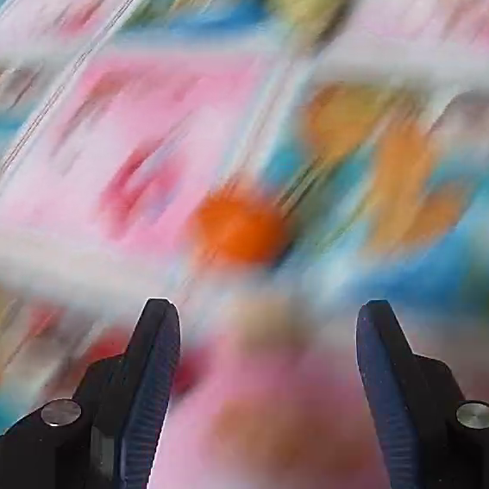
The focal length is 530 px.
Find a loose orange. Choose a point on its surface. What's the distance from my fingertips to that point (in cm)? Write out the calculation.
Where the fingertips would meet: pixel (265, 321), depth ≈ 12.9 cm
Loose orange: pixel (237, 228), depth ≈ 18.3 cm
Ahead = object depth − fingertip depth = 18.3 − 12.9 = 5.4 cm
Right of the fingertips ≈ -0.9 cm
Down from the fingertips ≈ -1.8 cm
Straight-line distance = √(ahead² + right² + down²) = √(5.4² + (-0.9)² + (-1.8)²) = 5.8 cm
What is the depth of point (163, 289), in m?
0.205
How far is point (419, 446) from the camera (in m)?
0.072
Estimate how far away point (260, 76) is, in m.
0.275
